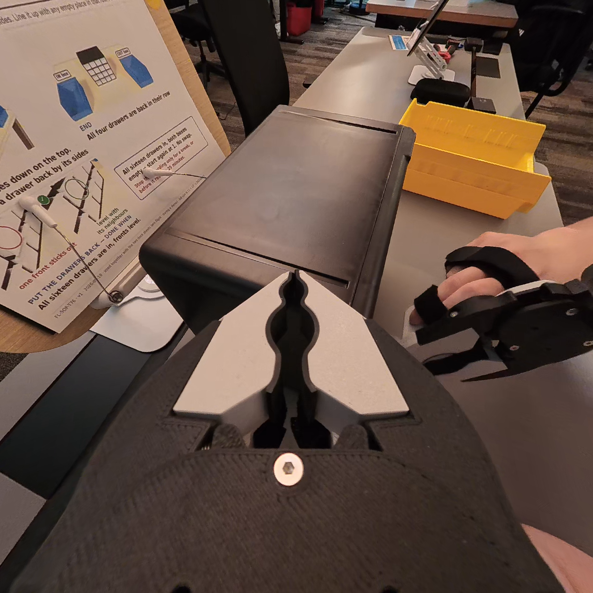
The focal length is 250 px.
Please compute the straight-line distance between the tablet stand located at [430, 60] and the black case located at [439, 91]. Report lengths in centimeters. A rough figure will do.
roughly 19cm
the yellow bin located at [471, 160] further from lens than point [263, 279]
yes
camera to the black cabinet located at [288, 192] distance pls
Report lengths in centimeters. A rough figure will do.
roughly 20cm
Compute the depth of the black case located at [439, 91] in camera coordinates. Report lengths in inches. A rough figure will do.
roughly 34in
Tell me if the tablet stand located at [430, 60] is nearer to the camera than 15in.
no
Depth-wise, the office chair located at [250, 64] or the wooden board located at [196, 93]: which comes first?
the wooden board
